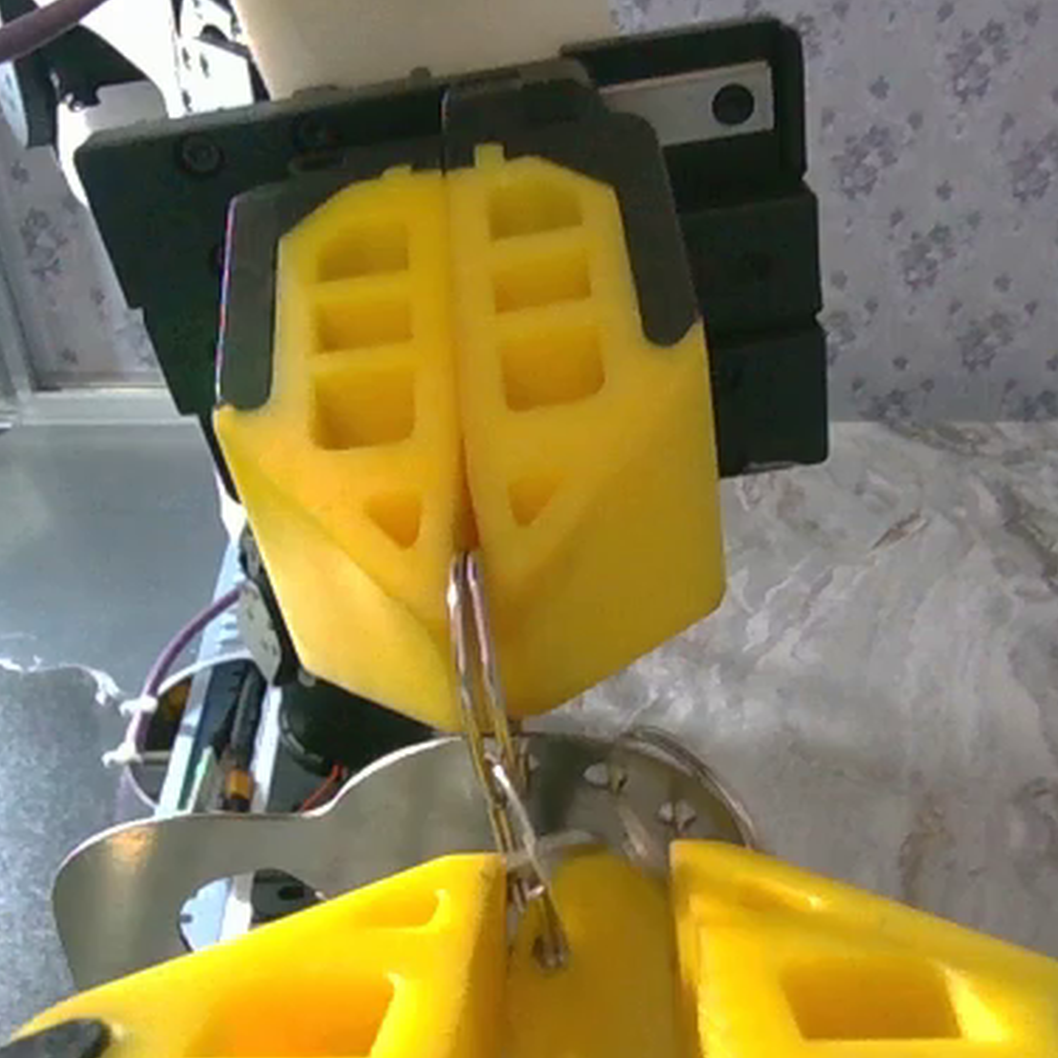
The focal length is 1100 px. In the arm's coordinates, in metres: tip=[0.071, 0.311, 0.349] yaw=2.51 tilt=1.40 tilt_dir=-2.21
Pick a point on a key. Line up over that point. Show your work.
Key: pixel (513, 817)
Going straight down, the gripper lands at: (586, 941)
Gap right in the image ≈ -0.007 m
Gap up in the image ≈ 0.007 m
Image right, in the arm's axes = (cos(yaw), sin(yaw)) = (cos(2.51), sin(2.51)) = (-0.807, 0.590)
Image up, in the arm's axes = (-sin(yaw), cos(yaw)) = (-0.590, -0.807)
Move = gap right × image right + gap up × image up = -0.007 × (-0.807, 0.590) + 0.007 × (-0.590, -0.807) = (0.002, -0.010) m
Goal = tip + move = (0.071, 0.311) + (0.002, -0.010) = (0.073, 0.301) m
Length of the move = √(0.002² + (-0.010)²) = 0.010 m
Lined up before moving (within 0.02 m)? 0.010 < 0.02, so yes
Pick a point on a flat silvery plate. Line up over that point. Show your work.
Flat silvery plate: pixel (409, 806)
Going straight down, the gripper lands at: (586, 941)
Gap right in the image ≈ -0.019 m
Gap up in the image ≈ 0.027 m
Image right, in the arm's axes = (cos(yaw), sin(yaw)) = (cos(2.51), sin(2.51)) = (-0.807, 0.590)
Image up, in the arm's axes = (-sin(yaw), cos(yaw)) = (-0.590, -0.807)
Move = gap right × image right + gap up × image up = -0.019 × (-0.807, 0.590) + 0.027 × (-0.590, -0.807) = (-0.001, -0.033) m
Goal = tip + move = (0.071, 0.311) + (-0.001, -0.033) = (0.070, 0.278) m
Length of the move = √((-0.001)² + (-0.033)²) = 0.033 m
Lined up before moving (within 0.02 m)? 0.033 ≥ 0.02, so no
